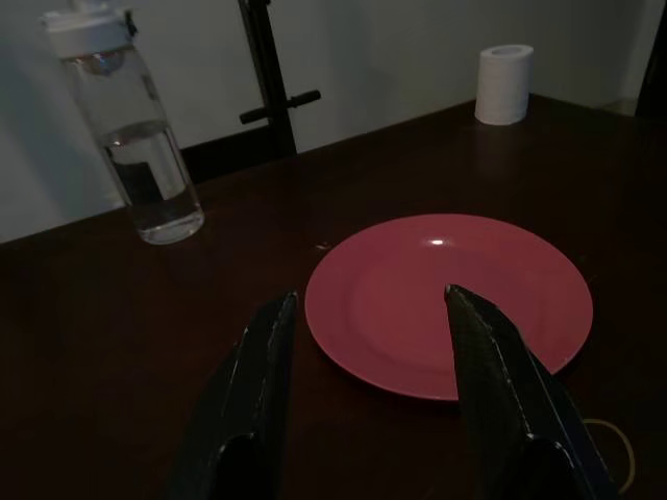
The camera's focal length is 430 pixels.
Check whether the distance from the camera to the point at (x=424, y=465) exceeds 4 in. yes
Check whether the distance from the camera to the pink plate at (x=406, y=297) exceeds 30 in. no
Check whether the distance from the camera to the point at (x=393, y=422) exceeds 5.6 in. yes
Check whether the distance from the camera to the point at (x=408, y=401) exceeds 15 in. no
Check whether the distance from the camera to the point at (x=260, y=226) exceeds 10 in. yes
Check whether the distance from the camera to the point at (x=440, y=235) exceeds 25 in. no
